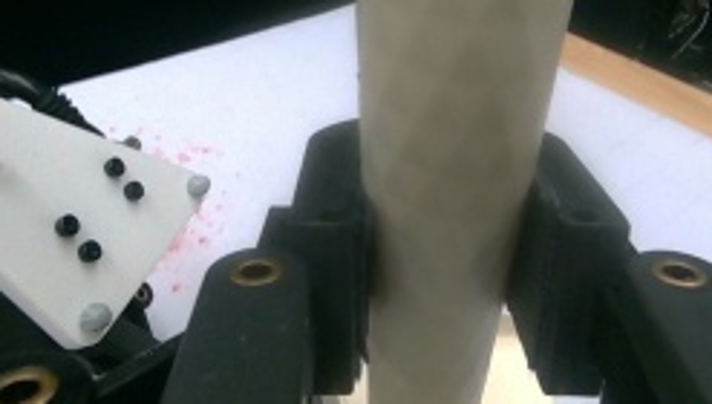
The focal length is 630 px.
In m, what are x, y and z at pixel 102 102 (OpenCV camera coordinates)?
(-0.170, -0.067, 0.422)

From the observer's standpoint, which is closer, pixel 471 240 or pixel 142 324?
pixel 471 240

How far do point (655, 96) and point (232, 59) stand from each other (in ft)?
1.09

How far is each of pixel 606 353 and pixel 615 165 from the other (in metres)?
0.34

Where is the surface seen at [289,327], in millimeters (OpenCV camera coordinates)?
(-7, 12, 64)

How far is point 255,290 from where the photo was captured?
0.227 ft

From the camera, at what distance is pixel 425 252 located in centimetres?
8.4

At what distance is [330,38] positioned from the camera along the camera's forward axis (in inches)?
19.89

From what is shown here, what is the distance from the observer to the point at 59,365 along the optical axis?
6.4 centimetres

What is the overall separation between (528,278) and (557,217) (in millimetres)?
12

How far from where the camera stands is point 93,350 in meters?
0.20

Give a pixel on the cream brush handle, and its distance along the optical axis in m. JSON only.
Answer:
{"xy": [468, 99], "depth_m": 0.068}

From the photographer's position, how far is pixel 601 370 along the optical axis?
80mm

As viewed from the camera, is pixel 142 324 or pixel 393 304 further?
pixel 142 324

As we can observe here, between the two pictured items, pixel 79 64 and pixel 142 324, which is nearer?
pixel 142 324

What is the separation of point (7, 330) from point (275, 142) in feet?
0.86

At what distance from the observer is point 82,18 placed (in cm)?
104.7

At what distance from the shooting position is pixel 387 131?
76 millimetres
